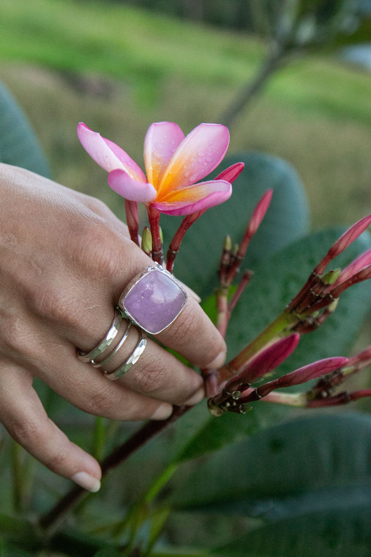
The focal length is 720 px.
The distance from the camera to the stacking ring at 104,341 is 23.8 centimeters.
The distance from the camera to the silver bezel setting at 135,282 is 23.2 centimeters.
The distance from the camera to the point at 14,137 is 35.2 centimeters.
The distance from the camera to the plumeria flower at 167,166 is 23.1 centimeters.
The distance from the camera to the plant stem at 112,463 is 29.6 centimeters.
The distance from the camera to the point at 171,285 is 23.6 centimeters.
